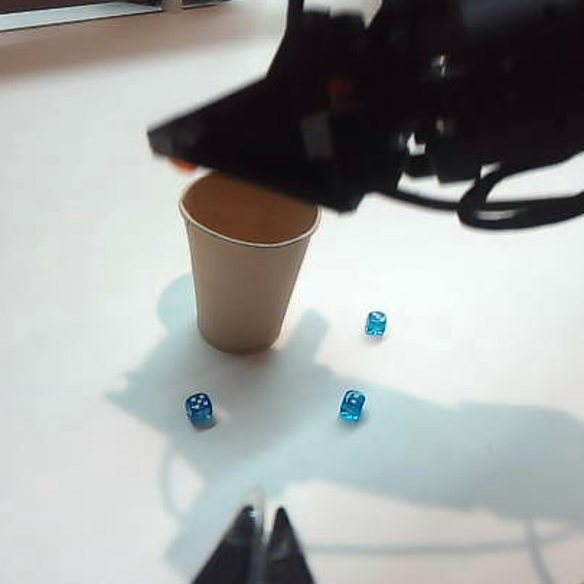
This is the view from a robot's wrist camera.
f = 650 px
Q: lateral offset of the paper cup @ x=244, y=294 from the end effector's fingertips.
(A) right: 3.7 cm
(B) left: 3.7 cm
B
Determine if the end effector, advanced 10 cm along its pointing direction, would still be short of the paper cup @ x=244, y=294.
(A) No
(B) Yes
B
